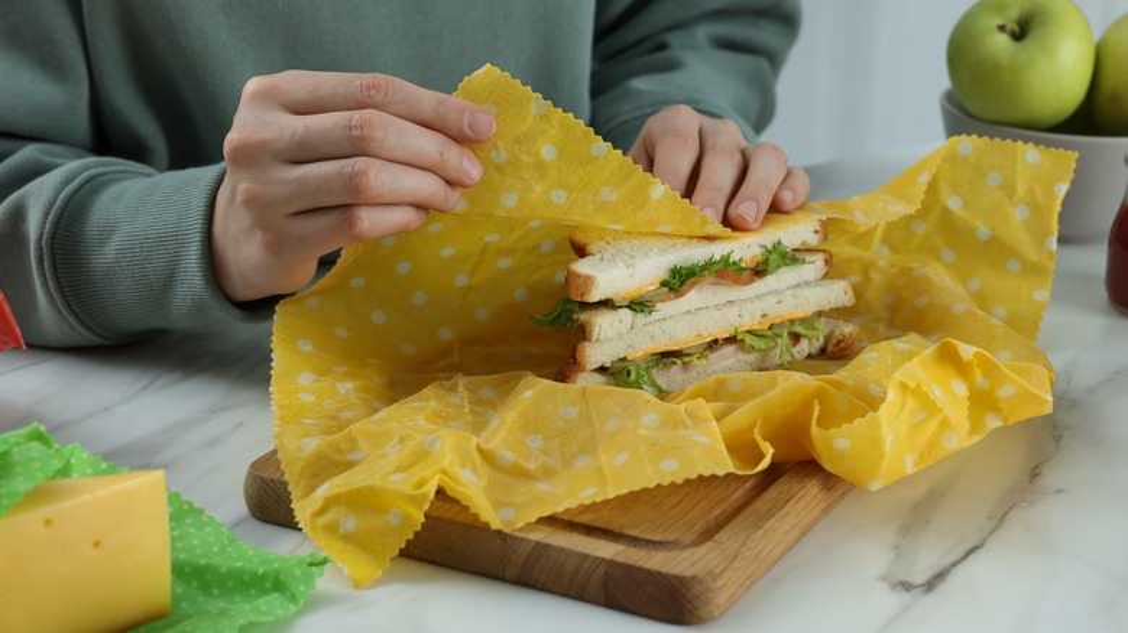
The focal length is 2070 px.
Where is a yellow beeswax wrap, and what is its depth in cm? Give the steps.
Location: (543, 442)
Edge pixels: (276, 396), (1052, 275)
Size in pixels = √((1052 - 276)² + (396 - 275)²) = 785 px
Real size ≈ 30.6 cm
Depth = focal length · real size / size in pixels = 2070 · 30.6 / 785 = 80.7 cm
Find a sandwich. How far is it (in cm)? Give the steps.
Location: (700, 305)
Edge pixels: (532, 320), (851, 291)
Size in pixels = √((851 - 532)² + (320 - 291)²) = 320 px
Real size ≈ 13.0 cm
Depth = focal length · real size / size in pixels = 2070 · 13.0 / 320 = 84.1 cm
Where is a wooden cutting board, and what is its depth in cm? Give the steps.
Location: (621, 538)
Edge pixels: (248, 507), (799, 538)
Size in pixels = √((799 - 248)² + (538 - 507)²) = 552 px
Real size ≈ 18.9 cm
Depth = focal length · real size / size in pixels = 2070 · 18.9 / 552 = 70.9 cm
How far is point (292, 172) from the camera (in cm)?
79.5
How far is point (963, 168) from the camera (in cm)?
91.4
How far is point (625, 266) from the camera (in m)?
0.819
